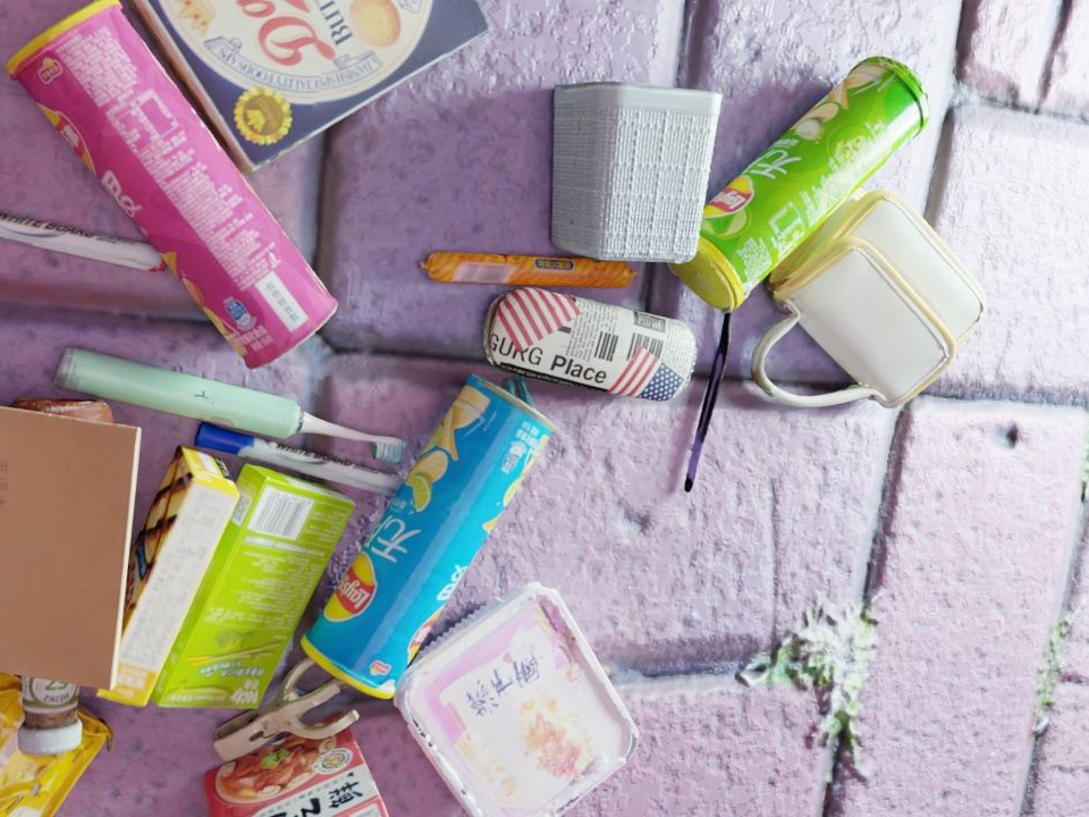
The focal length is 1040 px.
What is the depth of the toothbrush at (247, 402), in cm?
66.4
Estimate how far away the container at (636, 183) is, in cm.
70.3
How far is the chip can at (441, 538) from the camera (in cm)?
69.2
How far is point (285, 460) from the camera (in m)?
0.682
